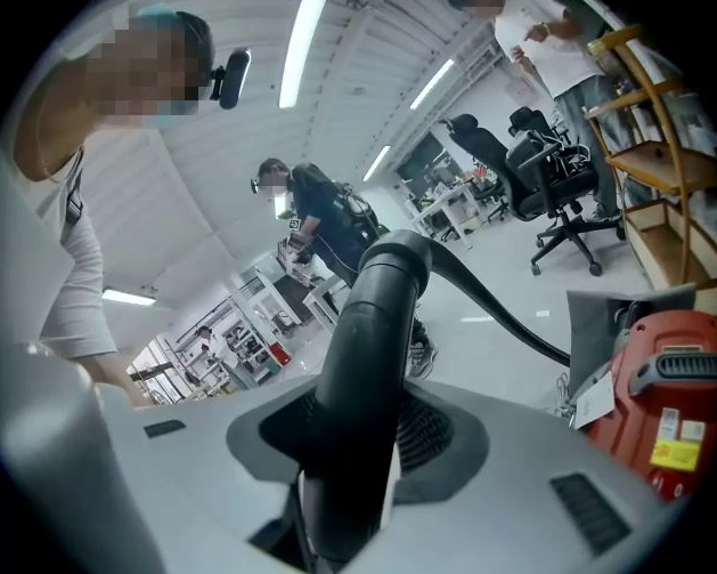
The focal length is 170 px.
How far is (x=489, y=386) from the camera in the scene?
548 millimetres

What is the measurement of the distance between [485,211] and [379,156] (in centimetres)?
252.7

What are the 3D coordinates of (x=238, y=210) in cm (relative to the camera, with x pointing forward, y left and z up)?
(257.6, 213.9, 137.9)

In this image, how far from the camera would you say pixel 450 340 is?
965 millimetres

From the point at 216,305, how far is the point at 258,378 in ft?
6.669

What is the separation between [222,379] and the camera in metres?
2.944

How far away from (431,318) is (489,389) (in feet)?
2.676

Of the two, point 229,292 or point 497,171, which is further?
point 229,292

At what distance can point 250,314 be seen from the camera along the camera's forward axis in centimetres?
367.3

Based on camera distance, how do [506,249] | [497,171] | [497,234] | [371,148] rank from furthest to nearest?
[371,148] > [497,234] > [506,249] > [497,171]

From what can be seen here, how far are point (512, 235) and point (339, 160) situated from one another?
353.3 cm

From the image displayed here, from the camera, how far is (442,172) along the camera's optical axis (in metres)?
3.085

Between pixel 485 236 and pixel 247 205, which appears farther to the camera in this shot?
pixel 247 205

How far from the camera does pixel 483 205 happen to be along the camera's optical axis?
105.70 inches

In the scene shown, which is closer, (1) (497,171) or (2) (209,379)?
(1) (497,171)

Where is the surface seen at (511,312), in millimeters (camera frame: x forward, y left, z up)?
(769, -848, -136)

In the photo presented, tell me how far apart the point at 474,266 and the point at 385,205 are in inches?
139.69

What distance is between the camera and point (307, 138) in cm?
220.9

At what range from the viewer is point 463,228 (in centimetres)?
272.7

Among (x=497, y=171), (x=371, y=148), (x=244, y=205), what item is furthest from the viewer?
(x=371, y=148)

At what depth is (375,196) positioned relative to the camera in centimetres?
438.2

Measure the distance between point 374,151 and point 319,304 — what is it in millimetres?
4231

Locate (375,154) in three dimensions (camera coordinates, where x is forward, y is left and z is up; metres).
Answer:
(3.652, -0.428, 3.272)
